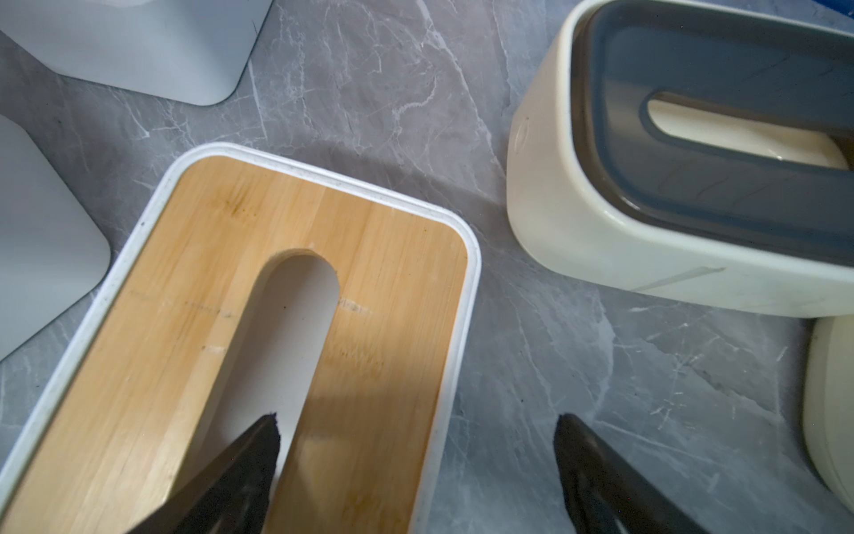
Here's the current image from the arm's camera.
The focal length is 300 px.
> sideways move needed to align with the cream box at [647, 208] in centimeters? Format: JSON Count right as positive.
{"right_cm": 8.5}
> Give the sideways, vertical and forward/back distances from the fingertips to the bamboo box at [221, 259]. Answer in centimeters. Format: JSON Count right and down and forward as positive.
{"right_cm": -7.3, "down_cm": -3.9, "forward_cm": 3.6}
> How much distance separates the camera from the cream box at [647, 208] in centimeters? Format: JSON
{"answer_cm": 11.3}
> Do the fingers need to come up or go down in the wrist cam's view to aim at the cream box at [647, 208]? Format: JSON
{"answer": "up"}
